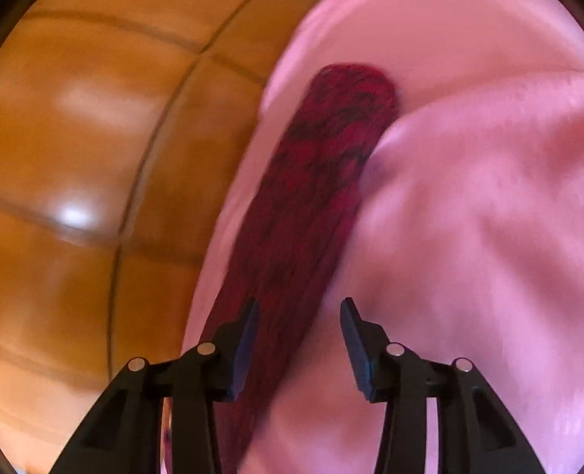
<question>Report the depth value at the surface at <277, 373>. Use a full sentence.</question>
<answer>The camera is separated from the surface at <277, 373> by 148mm.</answer>
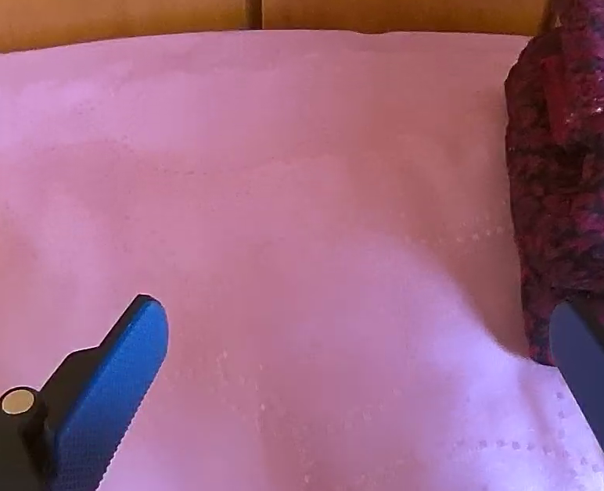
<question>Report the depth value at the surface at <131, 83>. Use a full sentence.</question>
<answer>The camera is separated from the surface at <131, 83> by 373mm.</answer>
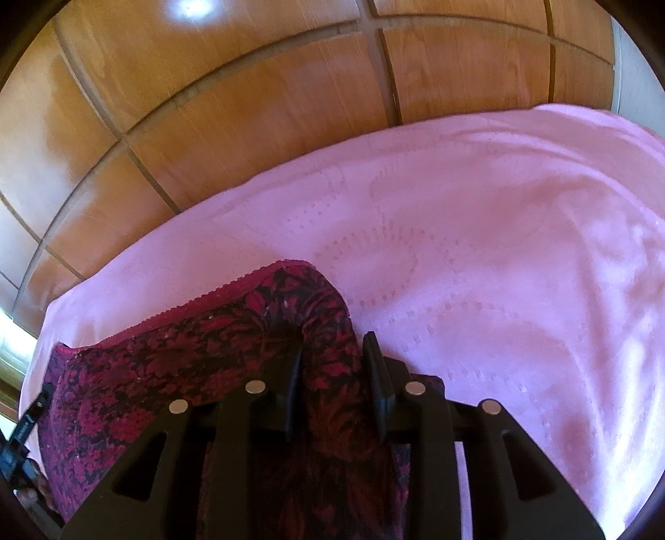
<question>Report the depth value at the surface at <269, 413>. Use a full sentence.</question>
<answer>The camera is separated from the surface at <269, 413> by 70mm.</answer>
